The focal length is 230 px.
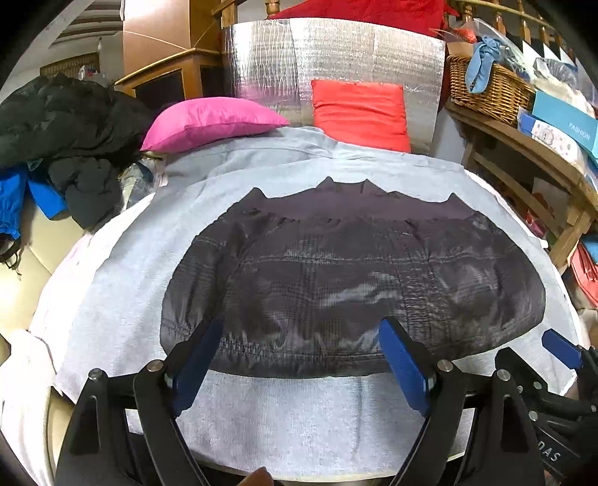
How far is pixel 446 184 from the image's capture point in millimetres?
525

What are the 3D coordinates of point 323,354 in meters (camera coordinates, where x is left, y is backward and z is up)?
(-0.023, -0.186, -0.084)

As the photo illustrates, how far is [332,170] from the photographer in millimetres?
557

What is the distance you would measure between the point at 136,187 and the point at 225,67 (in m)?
0.693

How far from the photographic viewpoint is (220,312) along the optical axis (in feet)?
0.687

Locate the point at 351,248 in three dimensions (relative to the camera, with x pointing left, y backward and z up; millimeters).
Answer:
(-62, -259, 9)

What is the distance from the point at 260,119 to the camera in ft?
1.706

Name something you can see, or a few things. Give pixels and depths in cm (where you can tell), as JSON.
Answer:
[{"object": "grey sheet", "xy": [299, 419], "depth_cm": 18.3}, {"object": "silver quilted panel", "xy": [329, 63], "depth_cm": 71.7}, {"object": "dark quilted jacket", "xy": [355, 284], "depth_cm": 22.2}, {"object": "red pillow", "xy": [361, 112], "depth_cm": 75.1}, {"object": "wicker basket", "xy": [486, 93]}, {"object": "wooden shelf", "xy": [531, 156]}]

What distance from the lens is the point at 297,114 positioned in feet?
2.988

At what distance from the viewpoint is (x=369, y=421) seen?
0.568 feet

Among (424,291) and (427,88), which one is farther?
(427,88)

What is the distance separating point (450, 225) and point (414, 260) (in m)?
0.130

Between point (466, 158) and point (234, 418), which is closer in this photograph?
point (234, 418)

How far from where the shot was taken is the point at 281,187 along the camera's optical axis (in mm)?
489

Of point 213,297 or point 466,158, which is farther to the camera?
point 466,158

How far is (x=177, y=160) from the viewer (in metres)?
0.545

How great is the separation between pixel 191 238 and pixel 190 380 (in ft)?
1.075

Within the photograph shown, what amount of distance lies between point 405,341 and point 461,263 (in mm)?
214
